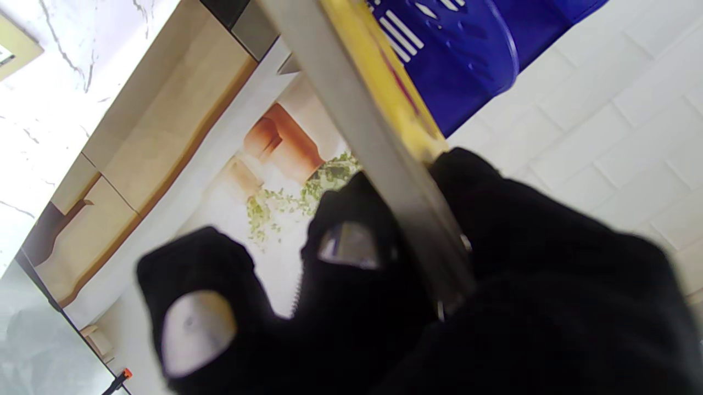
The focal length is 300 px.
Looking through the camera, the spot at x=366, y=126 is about 7 centimeters away.
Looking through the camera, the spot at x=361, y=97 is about 7 centimeters away.
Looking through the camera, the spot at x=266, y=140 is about 47 centimeters away.
